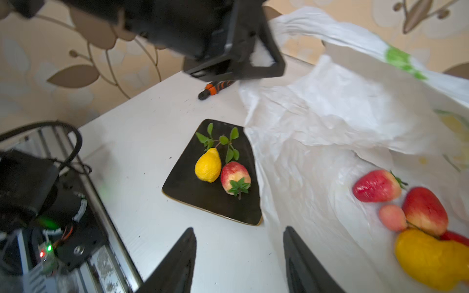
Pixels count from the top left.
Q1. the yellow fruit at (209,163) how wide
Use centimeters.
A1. around 5.4 cm

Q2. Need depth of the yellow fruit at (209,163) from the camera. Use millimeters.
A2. around 309 mm

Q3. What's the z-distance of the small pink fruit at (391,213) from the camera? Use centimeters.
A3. around 27.5 cm

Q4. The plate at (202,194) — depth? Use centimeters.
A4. around 31.9 cm

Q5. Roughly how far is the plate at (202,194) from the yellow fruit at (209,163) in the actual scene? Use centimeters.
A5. around 6.1 cm

